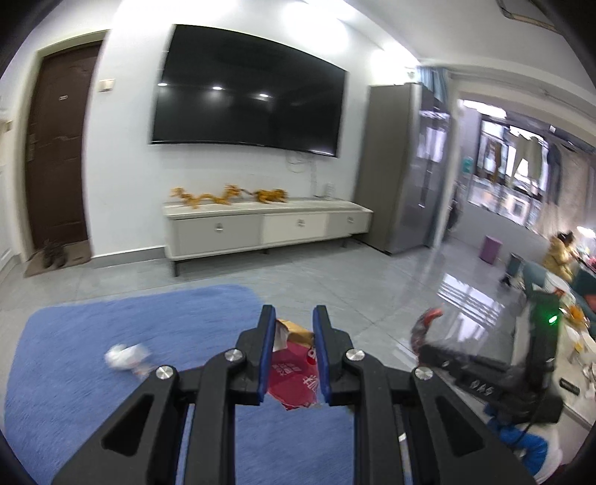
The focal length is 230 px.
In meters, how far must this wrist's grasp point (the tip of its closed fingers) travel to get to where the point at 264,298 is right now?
1.200

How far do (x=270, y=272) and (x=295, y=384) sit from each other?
4.831ft

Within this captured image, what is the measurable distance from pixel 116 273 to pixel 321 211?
1.644m

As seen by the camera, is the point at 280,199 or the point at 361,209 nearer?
the point at 280,199

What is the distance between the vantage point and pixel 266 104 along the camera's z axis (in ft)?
4.635

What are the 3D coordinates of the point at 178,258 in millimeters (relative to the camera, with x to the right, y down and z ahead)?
(-726, 45, 1300)

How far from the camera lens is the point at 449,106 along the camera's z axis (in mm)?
1953

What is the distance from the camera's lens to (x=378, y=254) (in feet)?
7.157

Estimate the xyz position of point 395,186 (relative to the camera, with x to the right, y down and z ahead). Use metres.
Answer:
(0.955, -0.611, 1.957)

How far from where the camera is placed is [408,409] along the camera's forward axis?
67mm

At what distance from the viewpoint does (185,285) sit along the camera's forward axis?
127.6 centimetres

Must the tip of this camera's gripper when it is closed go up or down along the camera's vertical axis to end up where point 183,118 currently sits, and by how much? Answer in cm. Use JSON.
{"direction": "up", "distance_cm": 88.1}

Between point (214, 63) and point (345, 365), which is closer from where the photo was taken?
point (345, 365)

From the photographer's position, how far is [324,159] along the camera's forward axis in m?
2.004

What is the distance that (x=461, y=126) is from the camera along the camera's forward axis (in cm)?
207.9

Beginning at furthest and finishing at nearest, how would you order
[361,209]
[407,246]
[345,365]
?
[407,246] > [361,209] > [345,365]

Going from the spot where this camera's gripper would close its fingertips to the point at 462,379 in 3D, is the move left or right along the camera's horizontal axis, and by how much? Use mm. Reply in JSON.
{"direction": "right", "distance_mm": 139}

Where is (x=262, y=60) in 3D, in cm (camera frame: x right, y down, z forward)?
(-23.2, -139.2, 122.6)

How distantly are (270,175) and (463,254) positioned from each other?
287.7cm

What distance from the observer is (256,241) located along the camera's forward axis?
1.595m

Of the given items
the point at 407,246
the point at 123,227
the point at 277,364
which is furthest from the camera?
the point at 407,246

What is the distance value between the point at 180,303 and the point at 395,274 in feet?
5.809

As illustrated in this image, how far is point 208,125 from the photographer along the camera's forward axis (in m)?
1.267

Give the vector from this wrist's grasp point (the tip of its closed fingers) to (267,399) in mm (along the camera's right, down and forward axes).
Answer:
(-39, 174, 143)

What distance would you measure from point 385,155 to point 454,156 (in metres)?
1.168

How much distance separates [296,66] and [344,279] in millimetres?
1722

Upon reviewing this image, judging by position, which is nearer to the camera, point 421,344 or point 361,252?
point 421,344
